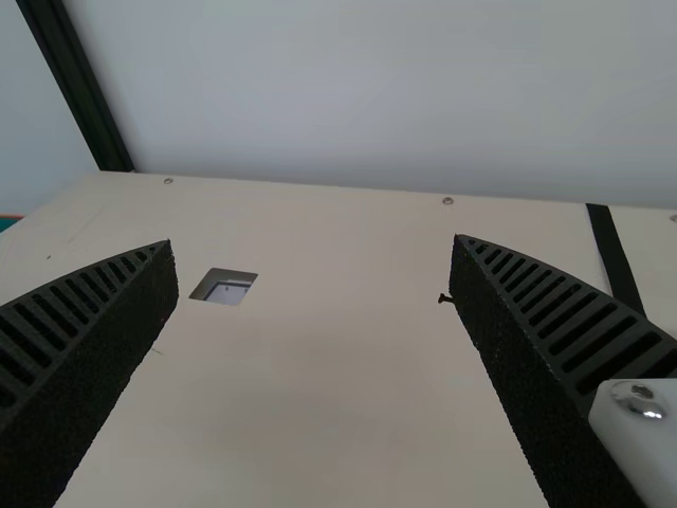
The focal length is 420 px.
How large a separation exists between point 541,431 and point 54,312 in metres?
0.10

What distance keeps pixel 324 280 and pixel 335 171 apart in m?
0.24

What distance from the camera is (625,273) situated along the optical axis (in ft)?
1.35

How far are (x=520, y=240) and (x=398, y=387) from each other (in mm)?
239

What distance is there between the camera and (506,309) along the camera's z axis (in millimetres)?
90

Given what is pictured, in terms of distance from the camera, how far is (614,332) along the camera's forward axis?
0.250ft

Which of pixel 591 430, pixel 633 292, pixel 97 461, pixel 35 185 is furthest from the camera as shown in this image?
pixel 35 185

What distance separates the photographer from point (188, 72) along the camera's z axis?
2.024ft

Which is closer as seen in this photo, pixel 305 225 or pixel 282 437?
pixel 282 437

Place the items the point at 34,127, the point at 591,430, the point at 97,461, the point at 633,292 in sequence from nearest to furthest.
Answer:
1. the point at 591,430
2. the point at 97,461
3. the point at 633,292
4. the point at 34,127

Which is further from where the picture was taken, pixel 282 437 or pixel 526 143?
pixel 526 143

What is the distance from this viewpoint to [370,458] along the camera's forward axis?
296 mm

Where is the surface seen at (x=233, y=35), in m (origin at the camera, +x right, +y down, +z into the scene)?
(-0.145, -0.298, 0.564)

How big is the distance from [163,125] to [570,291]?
2.381 ft

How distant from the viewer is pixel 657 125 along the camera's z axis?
0.48 meters

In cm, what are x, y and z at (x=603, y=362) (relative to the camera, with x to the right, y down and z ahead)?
(4.5, 1.9, 7.1)

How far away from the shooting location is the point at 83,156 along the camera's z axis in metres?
0.75

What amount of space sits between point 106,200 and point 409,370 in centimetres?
54.3

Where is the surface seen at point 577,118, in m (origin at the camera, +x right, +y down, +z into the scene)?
(0.290, -0.165, 0.502)

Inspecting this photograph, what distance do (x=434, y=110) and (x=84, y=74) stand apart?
1.767 ft

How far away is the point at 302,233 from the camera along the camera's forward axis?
1.715 ft

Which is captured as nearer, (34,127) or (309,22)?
(309,22)

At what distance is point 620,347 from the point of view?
2.85 inches
